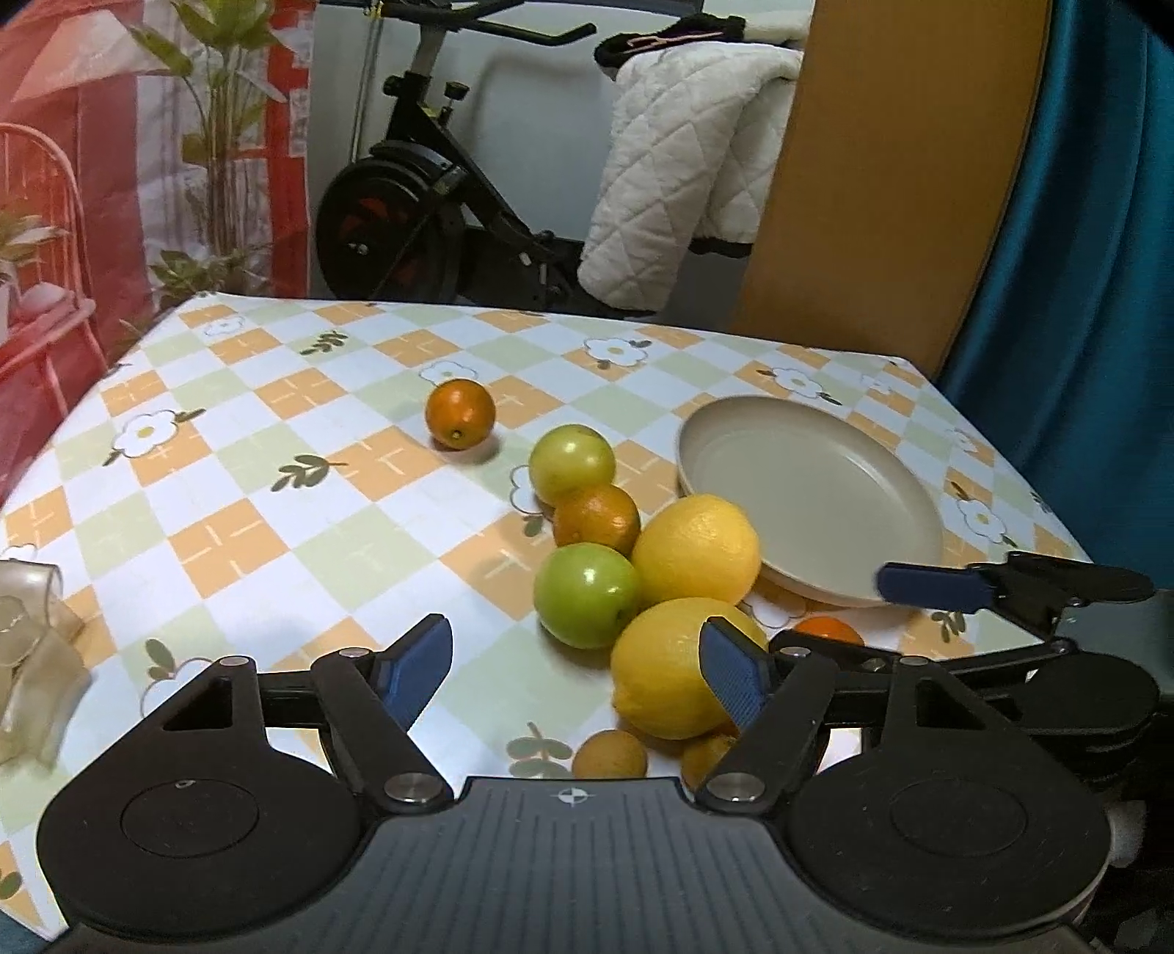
Q: The green fruit located at (585, 588): how wide? Use cm.
A: 4.4 centimeters
Q: From where this photo was taken, how far away is the plate? Use cm.
A: 34.2 centimeters
Q: Camera-wise, the white quilted blanket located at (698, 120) or the green fruit located at (585, 588), which is closer?
A: the green fruit
